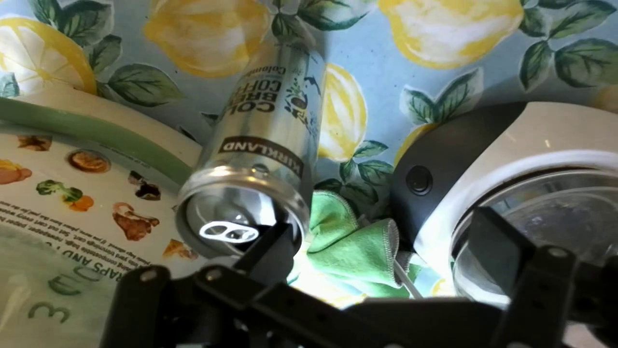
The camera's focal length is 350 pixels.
Give me the range from the camera to the coffee maker seen at (443, 154). (Unit: millimeters)
Answer: about 258 mm
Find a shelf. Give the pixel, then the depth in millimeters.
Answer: not found
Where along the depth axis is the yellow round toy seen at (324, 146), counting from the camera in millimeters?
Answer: not visible
closest to cam between the silver can and the point at (420, 45)?
Answer: the silver can
